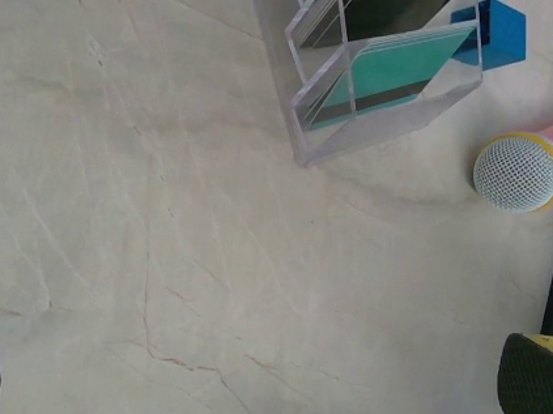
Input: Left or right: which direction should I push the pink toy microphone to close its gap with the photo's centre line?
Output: Left.
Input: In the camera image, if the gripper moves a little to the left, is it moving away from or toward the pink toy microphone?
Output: Away from.
